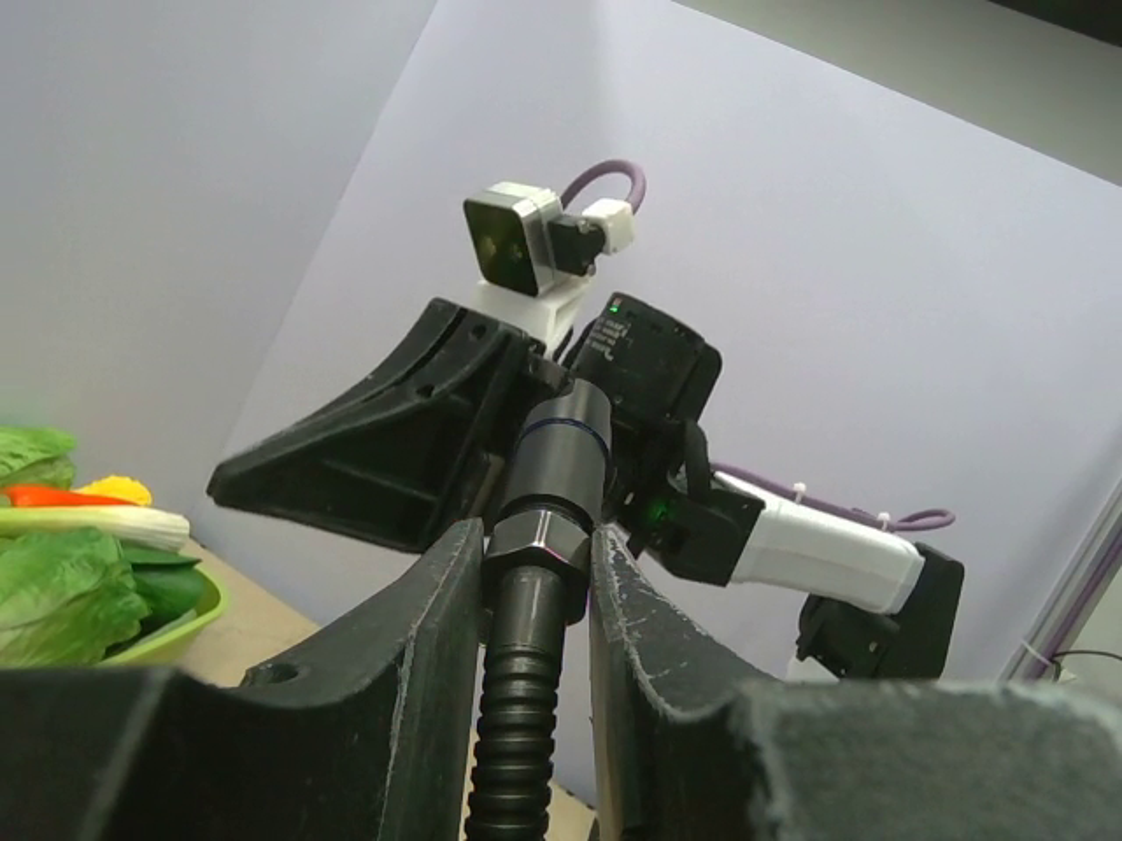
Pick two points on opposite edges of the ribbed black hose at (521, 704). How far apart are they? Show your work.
Actual span ≈ 1.3 cm
Edge pixels: (481, 701), (554, 707)
Apparent span = √((554 − 481)² + (707 − 701)²) = 73 px
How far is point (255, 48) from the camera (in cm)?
72.9
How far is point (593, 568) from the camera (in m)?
0.117
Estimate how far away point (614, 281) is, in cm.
86.4
